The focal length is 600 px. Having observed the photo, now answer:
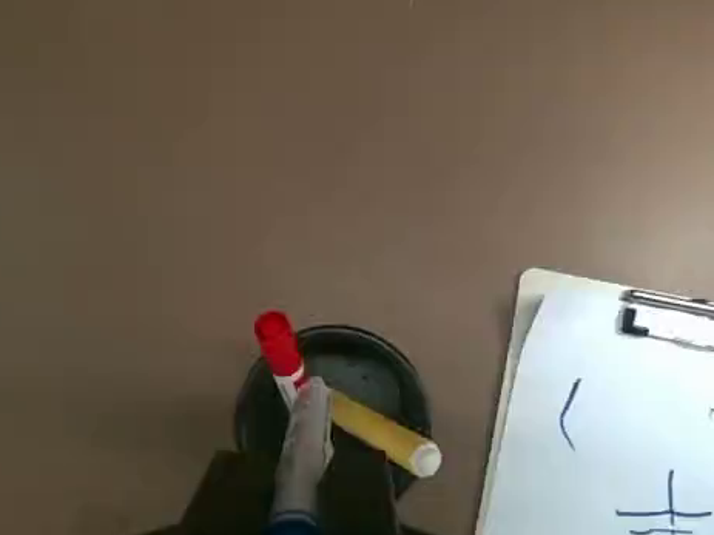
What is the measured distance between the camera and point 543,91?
0.390m

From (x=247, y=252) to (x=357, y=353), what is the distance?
114 millimetres

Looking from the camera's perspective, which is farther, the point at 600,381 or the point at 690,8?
the point at 690,8

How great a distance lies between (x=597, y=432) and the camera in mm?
359

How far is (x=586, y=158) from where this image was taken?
0.385 m

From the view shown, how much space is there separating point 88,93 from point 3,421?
21.6 centimetres

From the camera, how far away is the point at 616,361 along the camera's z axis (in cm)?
36.4

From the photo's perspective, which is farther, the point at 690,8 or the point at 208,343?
the point at 690,8

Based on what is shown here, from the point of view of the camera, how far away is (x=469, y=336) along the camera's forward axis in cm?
36.9

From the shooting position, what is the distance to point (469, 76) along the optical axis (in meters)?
0.391

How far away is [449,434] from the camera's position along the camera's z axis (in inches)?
14.21

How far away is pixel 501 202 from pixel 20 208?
307 millimetres

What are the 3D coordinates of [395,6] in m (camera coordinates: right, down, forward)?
(0.025, -0.170, 0.397)

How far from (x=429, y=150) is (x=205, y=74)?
0.153 metres

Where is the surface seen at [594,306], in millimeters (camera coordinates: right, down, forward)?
(145, 24, 368)

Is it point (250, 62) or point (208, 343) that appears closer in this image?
point (208, 343)

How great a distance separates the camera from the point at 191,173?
0.381 meters

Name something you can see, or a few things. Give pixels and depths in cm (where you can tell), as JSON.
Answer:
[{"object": "paper", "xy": [674, 443], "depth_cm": 35.9}, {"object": "red-topped pen", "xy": [276, 341], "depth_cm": 24.9}, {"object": "blue pen", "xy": [301, 461]}, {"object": "cup", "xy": [373, 376], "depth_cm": 30.1}]
